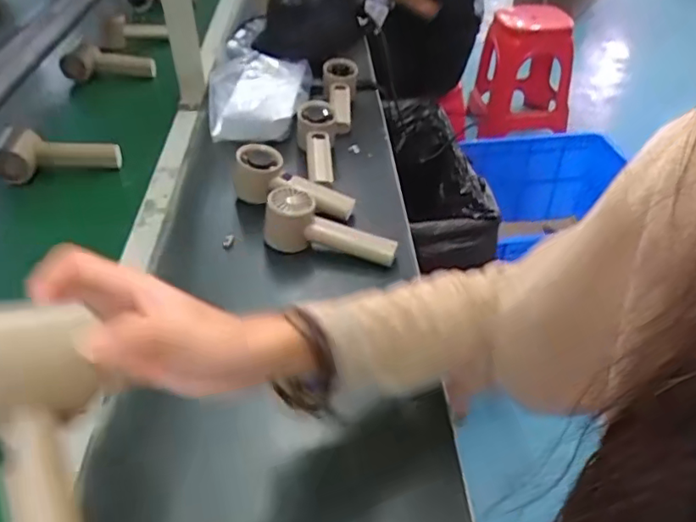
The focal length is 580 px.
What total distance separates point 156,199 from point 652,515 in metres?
0.64

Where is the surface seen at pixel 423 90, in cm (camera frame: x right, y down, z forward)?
(19.4, -44.0, 148.0)

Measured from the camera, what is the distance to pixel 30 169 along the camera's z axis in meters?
0.76

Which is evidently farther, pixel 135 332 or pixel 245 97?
pixel 245 97

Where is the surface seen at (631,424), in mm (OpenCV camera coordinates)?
(121, 70, 243)

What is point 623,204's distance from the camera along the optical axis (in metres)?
0.29

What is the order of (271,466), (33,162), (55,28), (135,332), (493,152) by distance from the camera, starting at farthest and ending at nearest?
(493,152) > (55,28) > (33,162) > (271,466) > (135,332)

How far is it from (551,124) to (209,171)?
1.89 metres

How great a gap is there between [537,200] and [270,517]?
144.9 cm

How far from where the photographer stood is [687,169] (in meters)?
0.25

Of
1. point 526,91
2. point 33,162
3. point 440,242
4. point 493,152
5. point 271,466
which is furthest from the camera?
point 526,91

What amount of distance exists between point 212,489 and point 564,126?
2259 millimetres

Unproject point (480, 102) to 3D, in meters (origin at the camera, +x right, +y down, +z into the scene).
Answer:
(0.584, -0.698, 2.532)

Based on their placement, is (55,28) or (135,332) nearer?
(135,332)

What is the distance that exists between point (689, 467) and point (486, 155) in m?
1.55

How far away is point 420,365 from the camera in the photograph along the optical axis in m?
0.42

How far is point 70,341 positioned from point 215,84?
25.20 inches

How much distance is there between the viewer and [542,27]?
2.07m

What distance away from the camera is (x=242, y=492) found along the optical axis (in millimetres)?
467

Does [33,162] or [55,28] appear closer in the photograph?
[33,162]

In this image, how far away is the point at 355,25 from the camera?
1068mm

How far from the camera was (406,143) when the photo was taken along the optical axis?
1287 millimetres

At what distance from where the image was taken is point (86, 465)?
42.1 centimetres
